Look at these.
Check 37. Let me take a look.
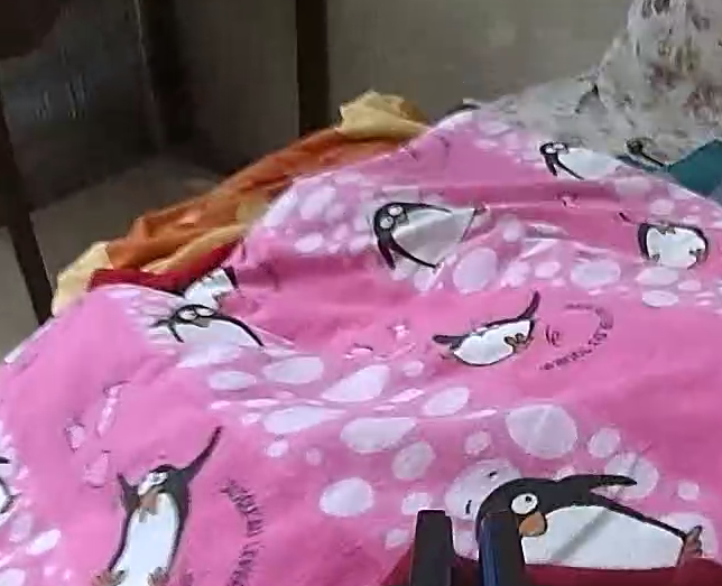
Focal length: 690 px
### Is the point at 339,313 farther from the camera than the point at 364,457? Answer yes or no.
yes

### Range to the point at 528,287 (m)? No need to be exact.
0.27 metres

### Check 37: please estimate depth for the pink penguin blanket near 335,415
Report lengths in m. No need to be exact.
0.20 metres

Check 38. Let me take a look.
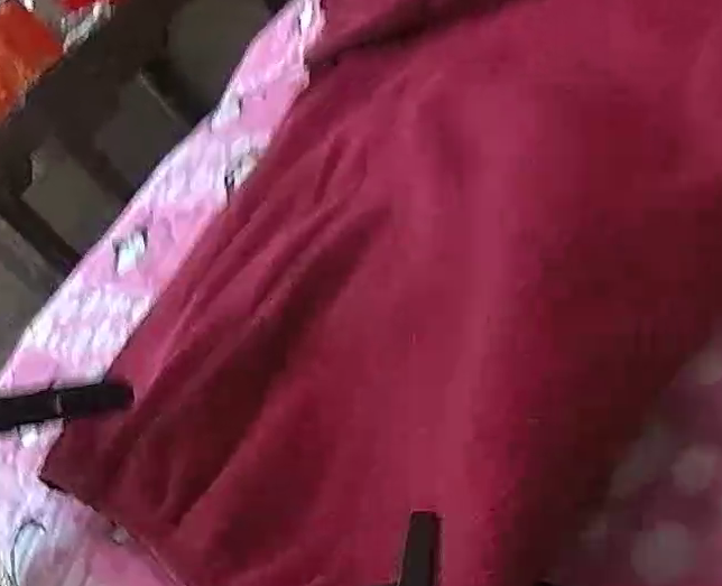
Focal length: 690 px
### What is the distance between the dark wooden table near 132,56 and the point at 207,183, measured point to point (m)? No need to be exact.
1.39 metres

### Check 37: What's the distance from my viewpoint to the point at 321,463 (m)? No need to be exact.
0.18 metres

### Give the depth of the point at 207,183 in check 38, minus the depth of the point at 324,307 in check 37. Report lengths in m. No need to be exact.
0.16 metres

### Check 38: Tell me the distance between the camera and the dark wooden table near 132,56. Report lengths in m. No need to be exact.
1.67 metres

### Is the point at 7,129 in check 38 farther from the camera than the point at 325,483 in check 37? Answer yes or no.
yes

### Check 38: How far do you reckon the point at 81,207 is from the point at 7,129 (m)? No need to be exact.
0.59 metres

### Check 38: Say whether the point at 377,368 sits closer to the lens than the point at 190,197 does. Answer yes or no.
yes

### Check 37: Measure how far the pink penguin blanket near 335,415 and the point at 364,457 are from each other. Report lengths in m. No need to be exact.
0.02 metres

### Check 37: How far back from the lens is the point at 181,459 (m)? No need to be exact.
0.20 metres

